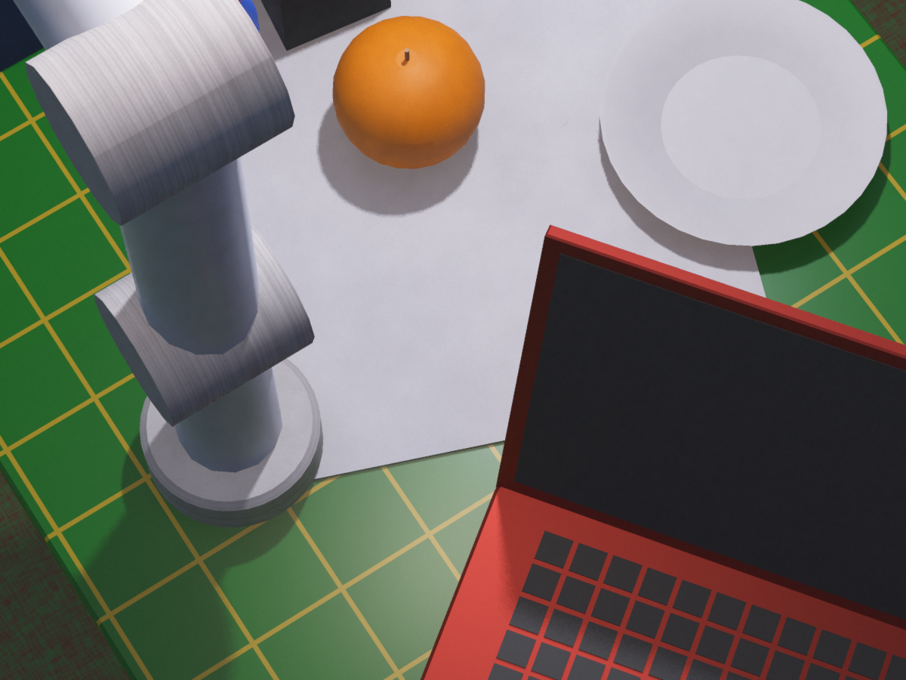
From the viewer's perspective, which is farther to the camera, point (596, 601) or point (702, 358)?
point (596, 601)

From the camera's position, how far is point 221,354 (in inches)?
50.19

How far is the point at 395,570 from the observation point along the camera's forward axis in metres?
1.444

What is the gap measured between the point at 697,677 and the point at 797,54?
36.6 cm

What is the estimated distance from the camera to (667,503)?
1.409 metres

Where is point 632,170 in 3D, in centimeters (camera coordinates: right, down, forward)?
(9.8, -9.3, 150.9)

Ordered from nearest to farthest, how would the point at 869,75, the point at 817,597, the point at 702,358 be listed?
the point at 702,358 < the point at 817,597 < the point at 869,75

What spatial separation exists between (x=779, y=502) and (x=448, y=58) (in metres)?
0.301

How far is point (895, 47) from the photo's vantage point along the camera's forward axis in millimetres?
2622

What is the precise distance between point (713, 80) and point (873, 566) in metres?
0.310

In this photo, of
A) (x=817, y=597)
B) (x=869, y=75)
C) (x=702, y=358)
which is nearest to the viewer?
(x=702, y=358)

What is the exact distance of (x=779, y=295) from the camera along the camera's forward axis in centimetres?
150.1

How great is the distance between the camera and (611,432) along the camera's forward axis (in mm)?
1383

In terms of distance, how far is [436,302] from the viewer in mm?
1498

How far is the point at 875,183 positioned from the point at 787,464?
0.238 m

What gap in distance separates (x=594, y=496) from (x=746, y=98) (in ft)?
0.853

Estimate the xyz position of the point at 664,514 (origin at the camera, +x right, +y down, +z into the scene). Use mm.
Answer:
(109, 90, 1416)

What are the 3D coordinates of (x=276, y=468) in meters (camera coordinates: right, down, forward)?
(-0.091, 0.066, 1.426)

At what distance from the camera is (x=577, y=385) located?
1365 mm

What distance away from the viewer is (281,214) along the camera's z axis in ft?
4.983

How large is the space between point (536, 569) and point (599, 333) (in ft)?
0.524

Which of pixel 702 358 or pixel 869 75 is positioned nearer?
pixel 702 358
